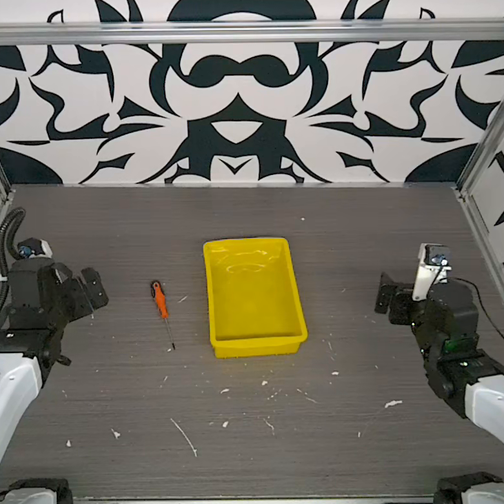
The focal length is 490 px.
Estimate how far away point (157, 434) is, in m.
0.854
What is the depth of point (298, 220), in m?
1.172
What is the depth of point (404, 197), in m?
1.250
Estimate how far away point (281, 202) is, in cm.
123.9
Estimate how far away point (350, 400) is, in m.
0.891
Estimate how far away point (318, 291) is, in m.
1.038
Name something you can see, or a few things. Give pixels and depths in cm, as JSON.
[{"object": "yellow plastic bin", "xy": [255, 301], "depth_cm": 102.5}, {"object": "orange handled screwdriver", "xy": [162, 304], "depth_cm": 100.3}]
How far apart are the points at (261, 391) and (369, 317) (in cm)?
27.4
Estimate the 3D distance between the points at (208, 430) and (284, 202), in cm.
59.7
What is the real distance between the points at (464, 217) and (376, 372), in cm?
51.3
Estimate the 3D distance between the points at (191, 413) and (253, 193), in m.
0.585
